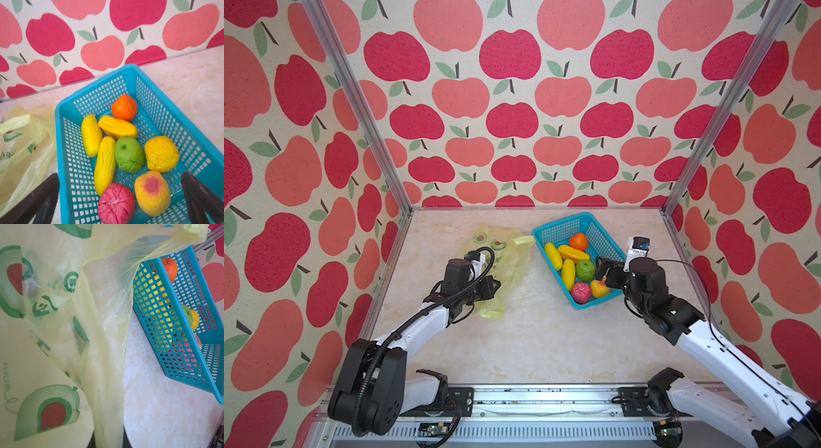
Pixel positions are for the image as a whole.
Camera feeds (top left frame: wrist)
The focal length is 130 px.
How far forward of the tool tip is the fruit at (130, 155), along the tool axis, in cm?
approx. 13.2 cm

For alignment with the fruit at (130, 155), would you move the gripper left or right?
right

